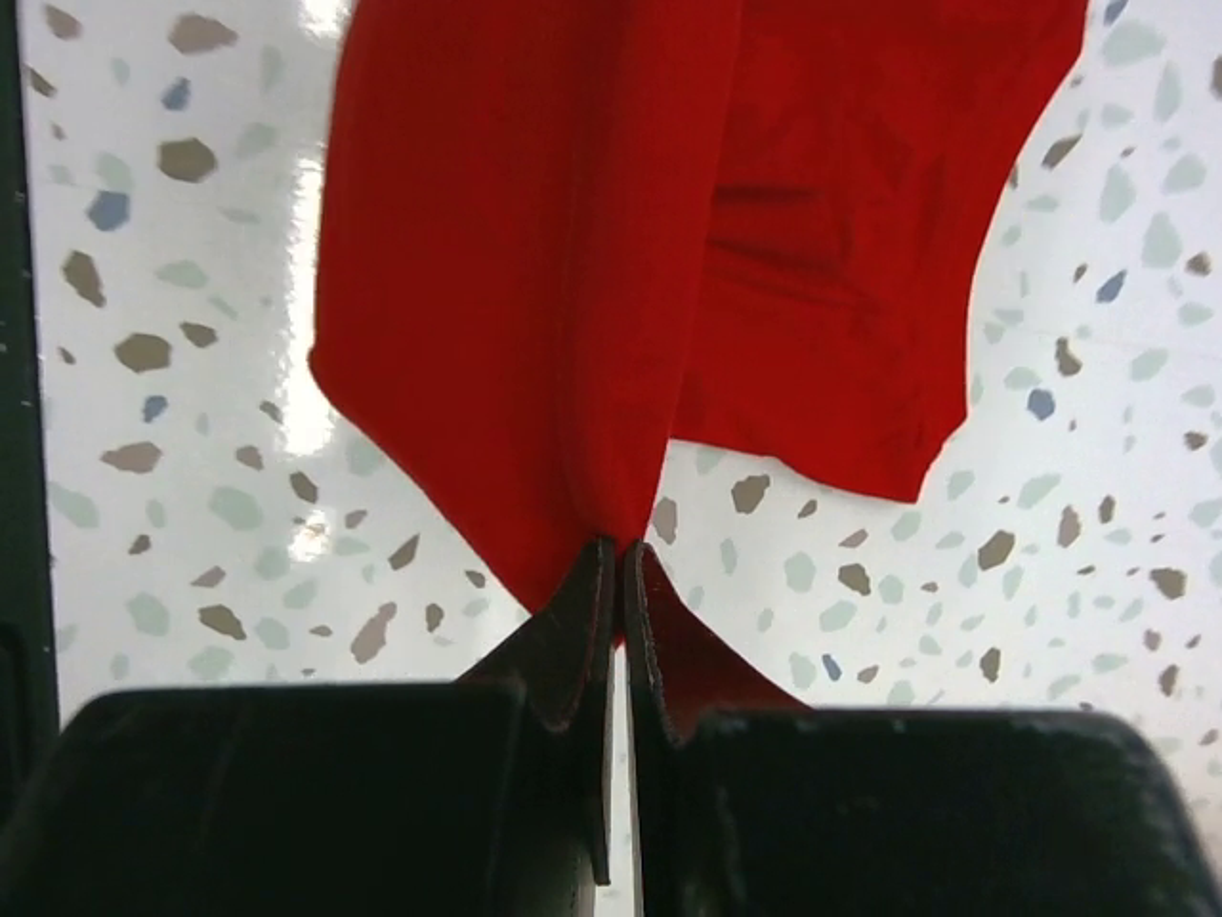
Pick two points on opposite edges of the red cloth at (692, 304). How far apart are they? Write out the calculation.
Actual size ≈ 25.7 cm
Edge pixels: (317, 304), (965, 304)
Size in the image = 965 - 317 = 648 px
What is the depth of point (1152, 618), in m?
0.379
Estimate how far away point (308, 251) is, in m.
0.273
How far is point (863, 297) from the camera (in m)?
0.300
